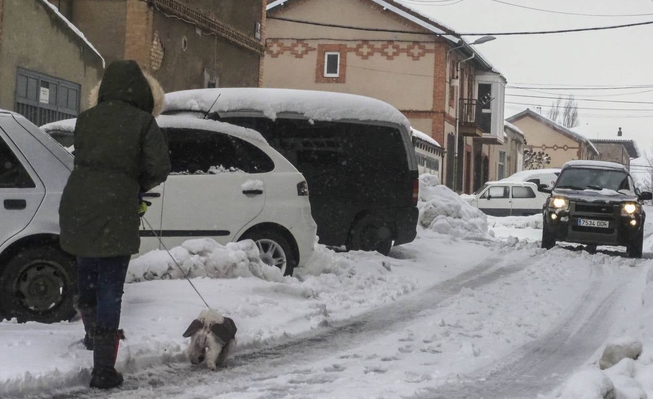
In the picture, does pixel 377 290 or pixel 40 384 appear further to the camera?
pixel 377 290

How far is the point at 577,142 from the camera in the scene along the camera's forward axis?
75173 mm

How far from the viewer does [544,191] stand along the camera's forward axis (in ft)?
54.8

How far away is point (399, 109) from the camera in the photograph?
36.4m

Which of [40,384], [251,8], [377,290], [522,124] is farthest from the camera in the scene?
[522,124]

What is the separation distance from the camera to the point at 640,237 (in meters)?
15.6

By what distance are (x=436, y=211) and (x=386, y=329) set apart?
37.6 ft

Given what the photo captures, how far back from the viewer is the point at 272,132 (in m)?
11.8

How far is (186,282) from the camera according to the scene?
7.66m

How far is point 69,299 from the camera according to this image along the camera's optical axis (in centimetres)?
627

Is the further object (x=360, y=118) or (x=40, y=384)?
(x=360, y=118)

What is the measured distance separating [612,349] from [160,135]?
305 cm

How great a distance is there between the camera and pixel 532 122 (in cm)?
7664

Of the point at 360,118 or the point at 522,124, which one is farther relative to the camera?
the point at 522,124

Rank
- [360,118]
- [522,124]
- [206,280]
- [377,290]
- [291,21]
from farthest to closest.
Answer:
[522,124]
[291,21]
[360,118]
[377,290]
[206,280]

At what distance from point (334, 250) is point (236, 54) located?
1220cm

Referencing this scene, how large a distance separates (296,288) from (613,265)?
7.54 m

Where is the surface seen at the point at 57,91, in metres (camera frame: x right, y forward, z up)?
(-4.98, 15.92, 1.99)

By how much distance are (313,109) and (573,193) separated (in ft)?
21.3

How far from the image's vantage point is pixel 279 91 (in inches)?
482

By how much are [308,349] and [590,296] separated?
16.1ft

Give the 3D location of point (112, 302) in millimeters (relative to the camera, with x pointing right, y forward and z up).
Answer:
(-1209, 4878, -586)

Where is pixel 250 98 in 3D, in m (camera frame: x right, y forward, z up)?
(-1.06, 12.03, 1.42)
